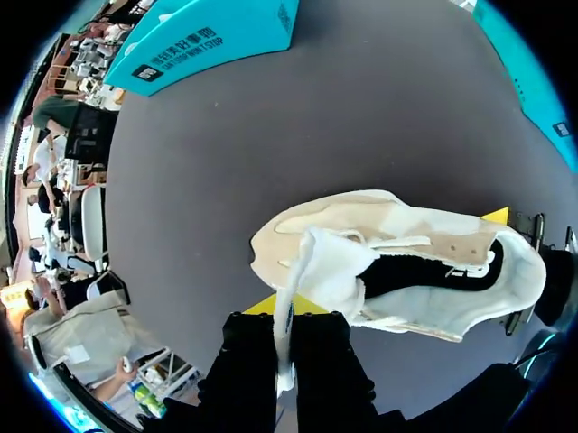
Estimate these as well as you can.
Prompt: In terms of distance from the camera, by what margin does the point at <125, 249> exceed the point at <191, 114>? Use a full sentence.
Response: The point at <125, 249> is more remote from the camera than the point at <191, 114> by 11.5 centimeters.

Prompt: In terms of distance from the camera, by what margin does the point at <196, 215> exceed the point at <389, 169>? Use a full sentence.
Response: The point at <196, 215> is more remote from the camera than the point at <389, 169> by 8.4 centimeters.

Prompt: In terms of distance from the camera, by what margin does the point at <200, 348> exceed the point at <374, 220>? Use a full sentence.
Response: The point at <200, 348> is more remote from the camera than the point at <374, 220> by 16.7 centimeters.

